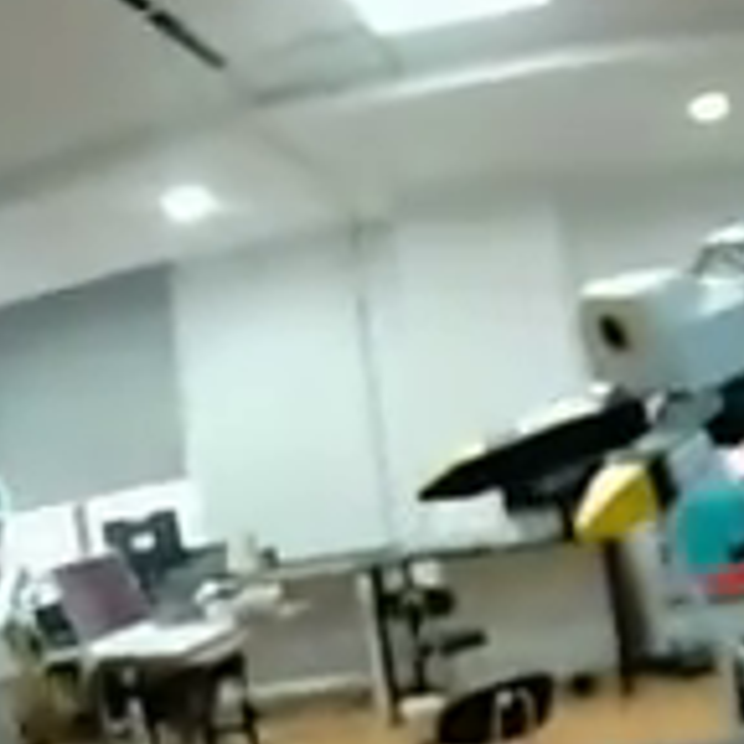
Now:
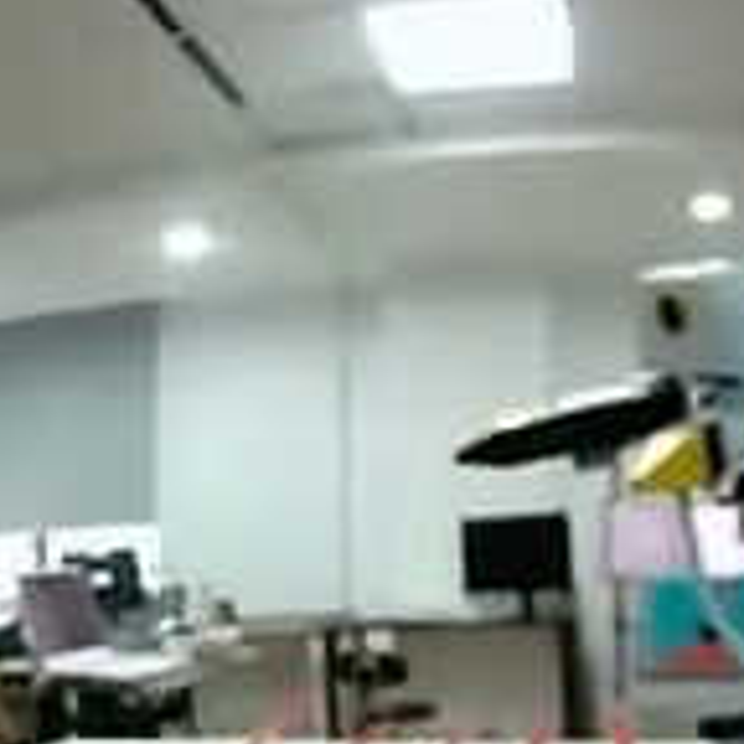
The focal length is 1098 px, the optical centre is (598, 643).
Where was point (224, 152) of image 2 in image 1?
[211, 111]
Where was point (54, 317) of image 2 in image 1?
[65, 291]
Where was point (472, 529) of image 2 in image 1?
hidden
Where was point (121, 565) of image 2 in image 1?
[161, 526]
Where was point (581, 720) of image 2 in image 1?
[633, 641]
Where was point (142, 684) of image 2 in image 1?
[191, 655]
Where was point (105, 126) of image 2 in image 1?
[87, 104]
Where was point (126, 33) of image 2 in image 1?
[93, 15]
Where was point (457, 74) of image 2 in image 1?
[434, 10]
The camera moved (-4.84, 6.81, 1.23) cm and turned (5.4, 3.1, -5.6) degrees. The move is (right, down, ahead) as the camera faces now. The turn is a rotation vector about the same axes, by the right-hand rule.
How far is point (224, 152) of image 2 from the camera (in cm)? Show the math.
In image 1: (211, 111)
Lens distortion: too large to triangulate
Depth by eye ≈ 374.1 cm
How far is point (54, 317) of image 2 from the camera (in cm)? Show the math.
In image 1: (65, 291)
Lens distortion: too large to triangulate
Depth by eye ≈ 549.2 cm
